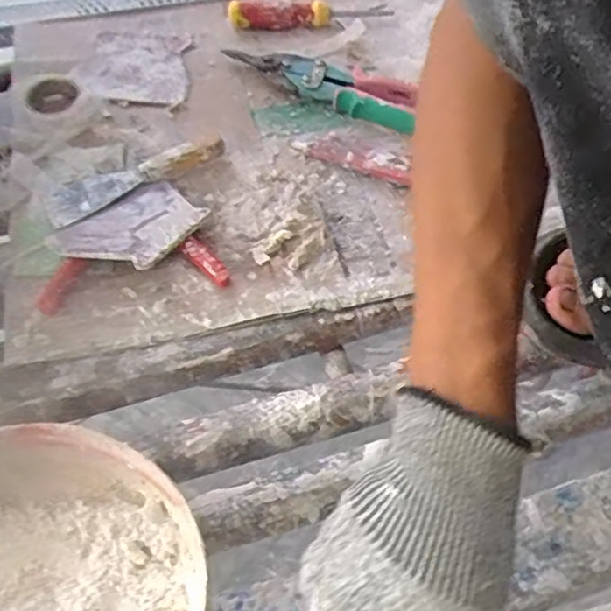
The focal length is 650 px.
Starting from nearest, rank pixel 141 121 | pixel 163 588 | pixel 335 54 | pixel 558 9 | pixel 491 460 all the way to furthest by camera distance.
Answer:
pixel 558 9, pixel 491 460, pixel 163 588, pixel 141 121, pixel 335 54

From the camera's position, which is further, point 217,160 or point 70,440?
point 217,160

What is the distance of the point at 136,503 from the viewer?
0.40 m

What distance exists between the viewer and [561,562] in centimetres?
41.4

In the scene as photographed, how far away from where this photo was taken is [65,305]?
1.608ft

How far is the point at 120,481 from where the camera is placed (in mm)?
408

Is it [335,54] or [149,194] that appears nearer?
[149,194]

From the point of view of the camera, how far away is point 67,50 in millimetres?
669

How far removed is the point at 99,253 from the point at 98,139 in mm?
152

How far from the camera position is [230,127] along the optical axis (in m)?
0.61

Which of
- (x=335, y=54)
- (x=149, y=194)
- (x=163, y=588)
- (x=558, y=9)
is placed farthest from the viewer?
(x=335, y=54)

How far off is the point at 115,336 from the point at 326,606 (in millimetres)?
269

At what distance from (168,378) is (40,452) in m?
0.10

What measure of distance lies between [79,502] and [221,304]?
0.579ft

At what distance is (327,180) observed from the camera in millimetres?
586

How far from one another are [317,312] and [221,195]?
0.15 meters

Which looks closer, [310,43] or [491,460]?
[491,460]

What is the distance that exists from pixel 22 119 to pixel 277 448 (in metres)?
0.38

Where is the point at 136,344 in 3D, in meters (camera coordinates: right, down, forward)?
(-0.128, 0.029, 0.490)

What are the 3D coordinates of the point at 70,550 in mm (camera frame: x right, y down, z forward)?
(-142, 148, 391)

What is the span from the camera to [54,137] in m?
0.58

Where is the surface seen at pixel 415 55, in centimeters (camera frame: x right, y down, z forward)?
(11.8, -26.8, 69.4)

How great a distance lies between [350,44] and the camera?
0.70 meters
